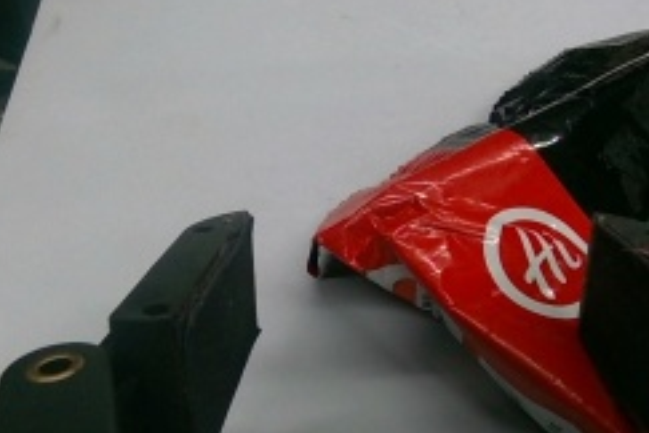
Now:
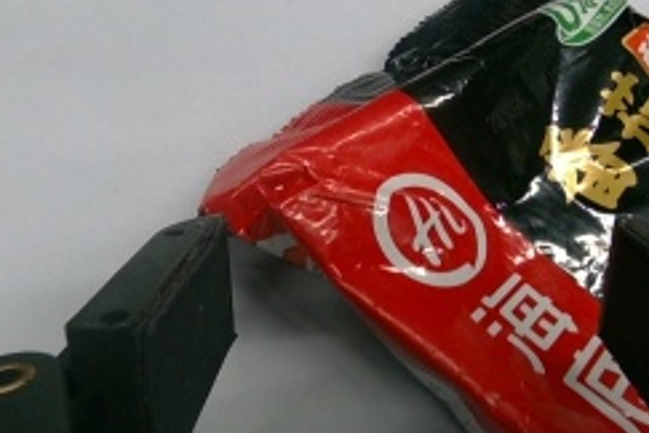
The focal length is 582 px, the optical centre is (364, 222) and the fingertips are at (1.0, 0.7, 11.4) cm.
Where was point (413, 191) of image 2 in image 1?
[525, 224]
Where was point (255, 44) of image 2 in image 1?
[364, 104]
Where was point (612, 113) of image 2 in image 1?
out of view
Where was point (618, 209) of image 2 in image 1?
out of view
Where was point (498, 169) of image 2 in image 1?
[613, 205]
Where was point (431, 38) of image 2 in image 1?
[535, 89]
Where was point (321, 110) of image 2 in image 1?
[429, 156]
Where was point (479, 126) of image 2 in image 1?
[591, 163]
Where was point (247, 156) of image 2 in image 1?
[357, 197]
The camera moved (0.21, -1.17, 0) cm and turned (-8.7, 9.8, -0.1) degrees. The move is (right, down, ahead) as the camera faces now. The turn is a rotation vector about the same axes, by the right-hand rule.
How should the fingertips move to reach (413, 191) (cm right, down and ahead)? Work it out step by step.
In image 1: (525, 224)
Lens distortion: small
With the camera's turn undone = (525, 224) rotated by (8.7, -9.8, 0.1) degrees = (423, 136)
Disparity in y = 136 - 191 = -55 px
Pixels from centre = 136 - 222 = -86 px
Depth = (focal length · move down - pixels from centre · move ahead) / disparity = (582 · (-1.17) - (-86) · 0) / (-55) = (-680.94 - 0) / (-55) = -680.94 / (-55) = 12.4 cm
Right of the camera = (x - centre x) · depth / focal length = (413 - 364) · 12.4 / 582 = 1.0 cm
Down from the camera = (y - centre y) · depth / focal length = (191 - 222) · 12.4 / 582 = -0.7 cm
Offset = (right, down, depth) - fingertips = (1.0, -0.7, 12.4) - (1.0, 0.7, 11.4) = (0.0, -1.4, 1.0) cm
Between the fingers? maybe
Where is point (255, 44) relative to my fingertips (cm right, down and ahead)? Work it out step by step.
In image 1: (364, 104)
Lens distortion: small
With the camera's turn undone = (364, 104) rotated by (8.7, -9.8, 0.1) degrees = (261, 5)
Disparity in y = 5 - 44 = -39 px
Pixels from centre = 5 - 222 = -217 px
Depth = (focal length · move down - pixels from centre · move ahead) / disparity = (582 · (-1.17) - (-217) · 0) / (-39) = (-680.94 - 0) / (-39) = -680.94 / (-39) = 17.5 cm
Right of the camera = (x - centre x) · depth / focal length = (255 - 364) · 17.5 / 582 = -3.3 cm
Down from the camera = (y - centre y) · depth / focal length = (44 - 222) · 17.5 / 582 = -5.4 cm
Offset = (right, down, depth) - fingertips = (-3.3, -5.4, 17.5) - (1.0, 0.7, 11.4) = (-4.3, -6.1, 6.1) cm
Between the fingers? no
